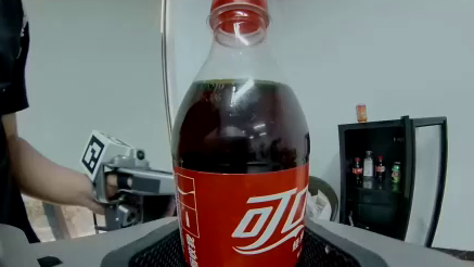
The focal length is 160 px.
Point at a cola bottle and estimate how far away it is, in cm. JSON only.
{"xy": [241, 138], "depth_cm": 6.7}
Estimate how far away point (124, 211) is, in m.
0.208
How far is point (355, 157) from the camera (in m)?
0.874
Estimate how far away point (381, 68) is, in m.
0.868
